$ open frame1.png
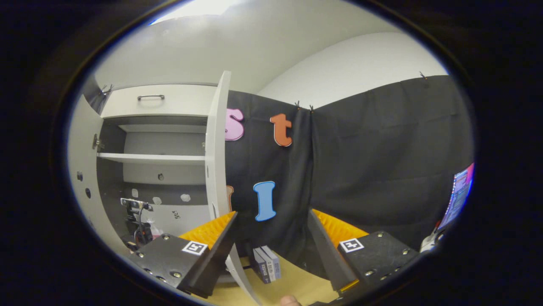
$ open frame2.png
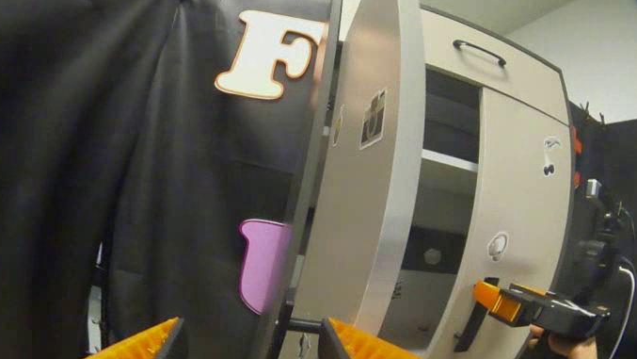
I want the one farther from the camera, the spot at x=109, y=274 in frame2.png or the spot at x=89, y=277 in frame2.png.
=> spot at x=109, y=274 in frame2.png
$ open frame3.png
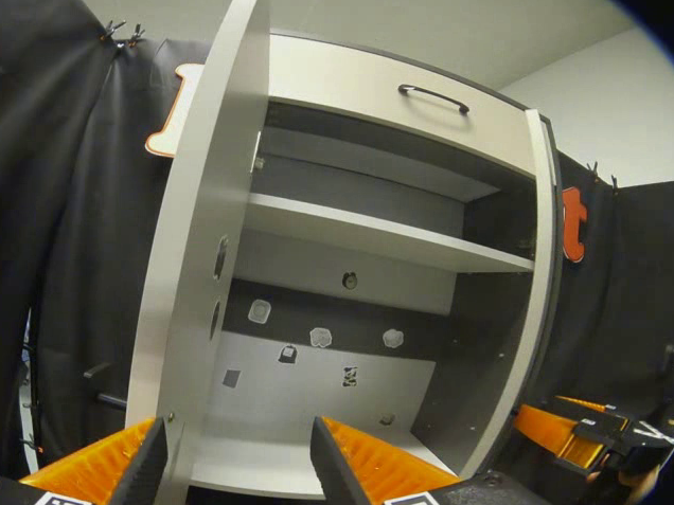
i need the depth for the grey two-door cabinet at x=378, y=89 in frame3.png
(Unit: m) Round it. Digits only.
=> 0.4
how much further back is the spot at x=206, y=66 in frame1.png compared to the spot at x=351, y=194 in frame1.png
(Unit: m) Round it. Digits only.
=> 0.6
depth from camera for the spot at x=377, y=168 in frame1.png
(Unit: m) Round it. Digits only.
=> 0.6
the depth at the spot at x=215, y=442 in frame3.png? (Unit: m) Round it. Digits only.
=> 0.5
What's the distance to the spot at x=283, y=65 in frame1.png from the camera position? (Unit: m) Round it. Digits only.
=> 1.6
